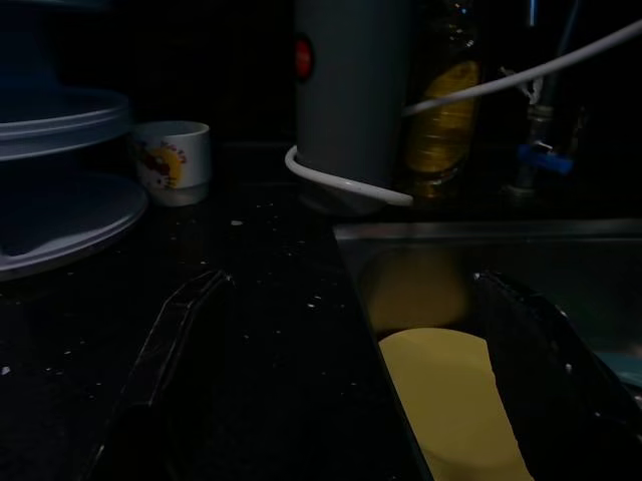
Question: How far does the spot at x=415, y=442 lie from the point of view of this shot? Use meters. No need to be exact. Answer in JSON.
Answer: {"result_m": 0.20}

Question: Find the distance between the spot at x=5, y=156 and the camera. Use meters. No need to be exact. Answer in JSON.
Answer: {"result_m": 0.28}

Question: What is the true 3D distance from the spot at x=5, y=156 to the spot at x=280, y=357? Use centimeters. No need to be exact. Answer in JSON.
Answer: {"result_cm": 23}

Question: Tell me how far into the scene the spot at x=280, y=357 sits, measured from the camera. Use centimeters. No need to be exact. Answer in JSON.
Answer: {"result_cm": 24}

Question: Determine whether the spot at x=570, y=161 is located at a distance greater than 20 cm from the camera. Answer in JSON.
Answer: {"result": true}

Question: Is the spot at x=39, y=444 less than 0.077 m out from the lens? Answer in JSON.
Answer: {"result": false}

